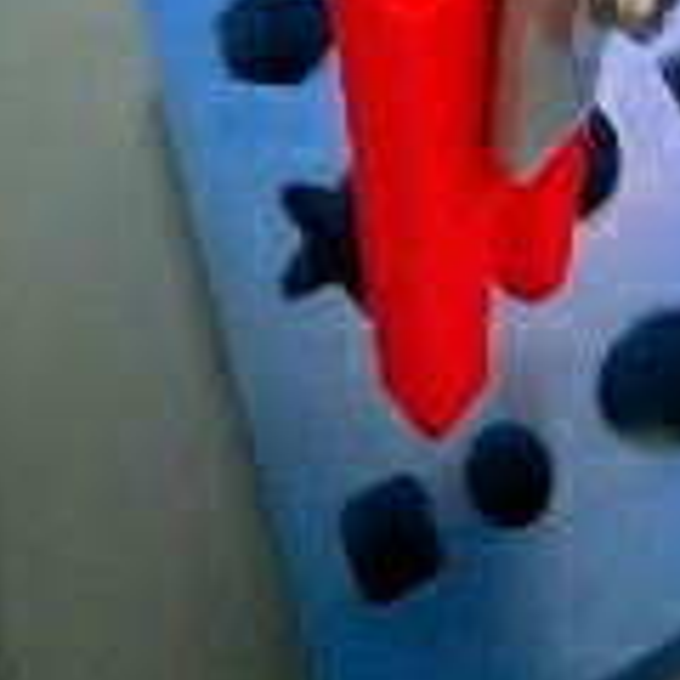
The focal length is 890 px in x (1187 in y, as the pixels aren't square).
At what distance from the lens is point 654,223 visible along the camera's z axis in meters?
0.26

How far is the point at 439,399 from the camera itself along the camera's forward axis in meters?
0.18

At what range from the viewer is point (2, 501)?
0.29 m

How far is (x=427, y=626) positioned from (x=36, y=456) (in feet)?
0.47

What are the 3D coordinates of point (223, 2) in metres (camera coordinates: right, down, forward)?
(-0.039, -0.087, 0.302)

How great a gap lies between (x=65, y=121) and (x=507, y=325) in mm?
196

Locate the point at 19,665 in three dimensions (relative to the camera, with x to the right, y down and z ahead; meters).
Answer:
(-0.092, 0.070, 0.271)

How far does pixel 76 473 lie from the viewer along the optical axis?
0.29m

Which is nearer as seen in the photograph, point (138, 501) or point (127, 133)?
point (138, 501)

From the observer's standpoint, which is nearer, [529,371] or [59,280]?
[529,371]

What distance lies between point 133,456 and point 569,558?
0.473 feet

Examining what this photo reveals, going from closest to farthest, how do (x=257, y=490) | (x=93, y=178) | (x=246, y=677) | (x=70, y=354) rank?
(x=246, y=677), (x=257, y=490), (x=70, y=354), (x=93, y=178)

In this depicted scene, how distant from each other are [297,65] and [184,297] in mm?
77

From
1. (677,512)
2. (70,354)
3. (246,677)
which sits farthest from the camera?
(70,354)

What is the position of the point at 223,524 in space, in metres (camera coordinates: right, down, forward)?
(-0.035, 0.042, 0.283)

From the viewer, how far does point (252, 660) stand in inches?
10.47

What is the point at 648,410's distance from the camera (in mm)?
277

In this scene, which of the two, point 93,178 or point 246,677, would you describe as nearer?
point 246,677

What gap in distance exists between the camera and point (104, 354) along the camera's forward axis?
31.0 centimetres

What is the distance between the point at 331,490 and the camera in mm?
231

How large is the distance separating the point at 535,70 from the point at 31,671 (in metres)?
0.21

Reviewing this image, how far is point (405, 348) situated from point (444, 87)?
0.06 m

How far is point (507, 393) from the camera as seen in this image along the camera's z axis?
238 millimetres
